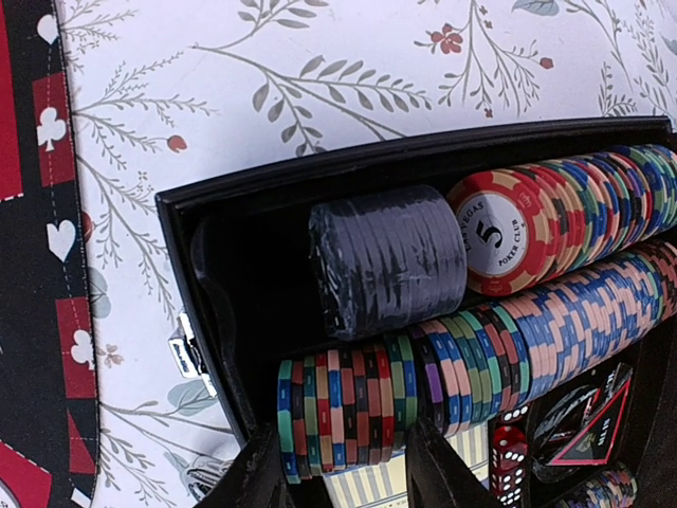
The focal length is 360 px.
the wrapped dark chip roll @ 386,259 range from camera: 84 mm.
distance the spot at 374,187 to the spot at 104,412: 138 mm.
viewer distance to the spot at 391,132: 121 mm.
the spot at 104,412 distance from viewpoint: 118 mm.
